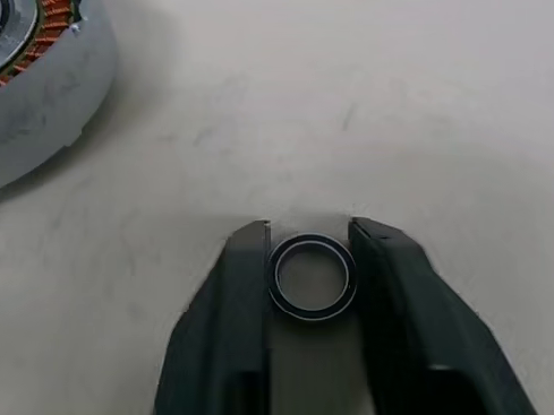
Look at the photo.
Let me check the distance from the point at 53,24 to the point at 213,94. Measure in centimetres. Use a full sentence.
A string stretched from the point at 53,24 to the point at 213,94 would measure 5 centimetres.
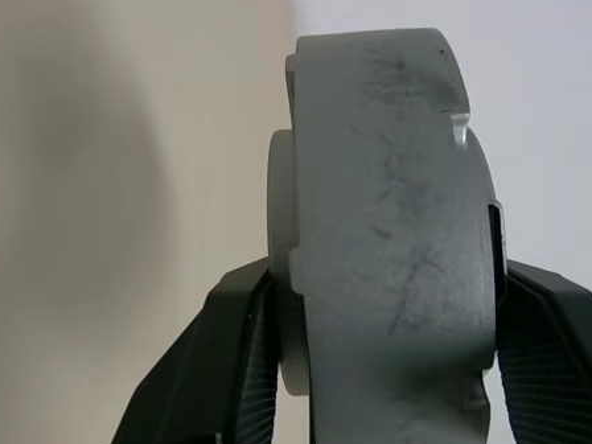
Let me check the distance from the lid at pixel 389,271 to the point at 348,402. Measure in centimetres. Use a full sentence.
A string stretched from the lid at pixel 389,271 to the point at 348,402 would measure 2 centimetres.
